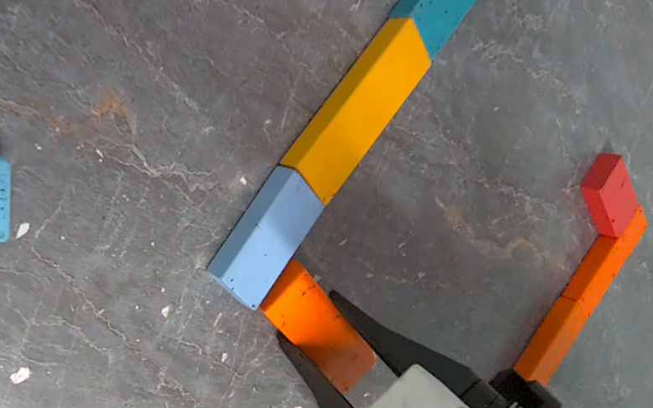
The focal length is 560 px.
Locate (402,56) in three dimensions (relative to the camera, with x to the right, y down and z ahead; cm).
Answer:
(3.2, -6.5, 30.7)

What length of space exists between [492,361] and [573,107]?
6.95 inches

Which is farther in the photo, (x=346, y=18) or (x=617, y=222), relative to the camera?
(x=617, y=222)

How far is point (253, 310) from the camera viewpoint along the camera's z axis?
0.273 metres

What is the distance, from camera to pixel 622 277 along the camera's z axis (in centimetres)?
58.6

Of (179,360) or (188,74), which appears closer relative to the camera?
(188,74)

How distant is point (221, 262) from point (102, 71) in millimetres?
96

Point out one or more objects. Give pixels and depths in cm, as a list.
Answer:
- orange block [319, 329]: 30.5 cm

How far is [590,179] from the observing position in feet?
1.618

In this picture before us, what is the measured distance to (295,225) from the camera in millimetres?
280

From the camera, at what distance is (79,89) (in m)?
0.207

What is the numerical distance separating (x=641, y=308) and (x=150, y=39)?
566 mm

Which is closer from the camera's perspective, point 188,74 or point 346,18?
point 188,74

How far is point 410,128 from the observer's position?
0.347 meters

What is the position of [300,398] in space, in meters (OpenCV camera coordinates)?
(-0.015, 0.107, 0.332)

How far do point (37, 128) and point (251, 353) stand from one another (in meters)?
0.159

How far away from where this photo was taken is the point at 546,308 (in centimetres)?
50.8

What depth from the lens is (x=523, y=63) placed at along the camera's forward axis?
40.7 cm
